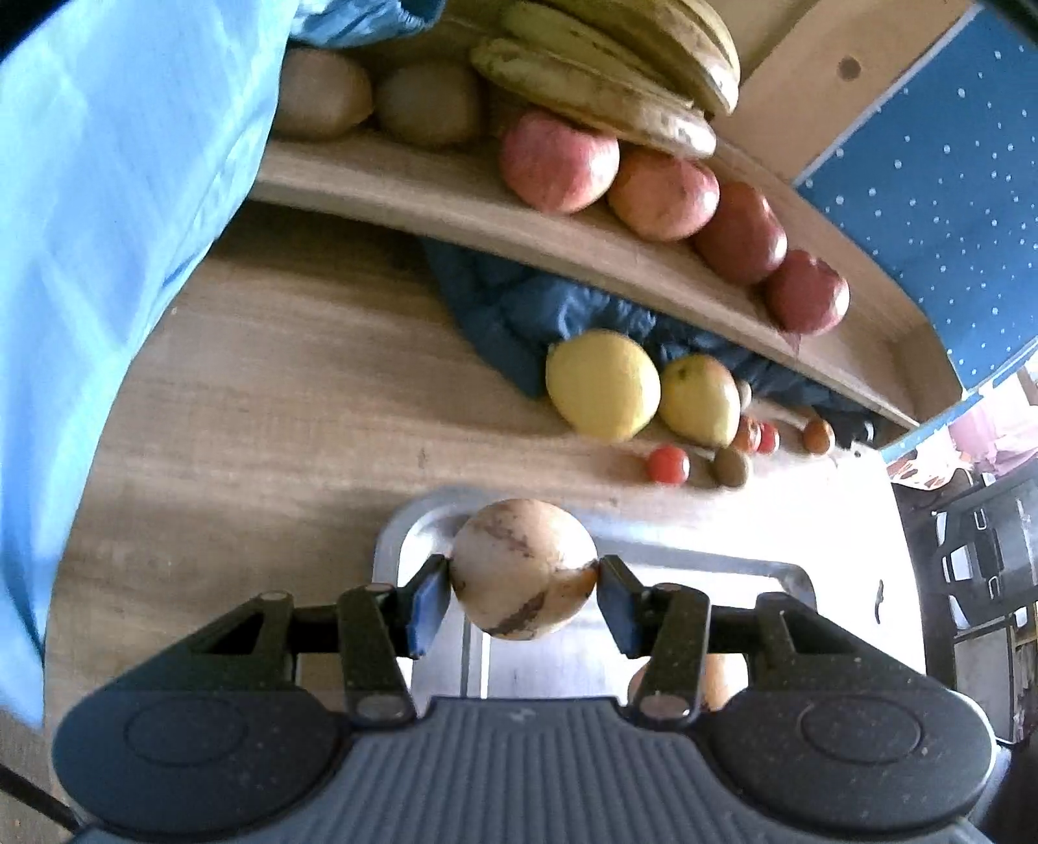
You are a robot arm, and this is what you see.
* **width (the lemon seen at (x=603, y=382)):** 6.1 centimeters
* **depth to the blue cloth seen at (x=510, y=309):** 25.2 centimeters
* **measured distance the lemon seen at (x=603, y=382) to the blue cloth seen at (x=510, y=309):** 6.5 centimeters
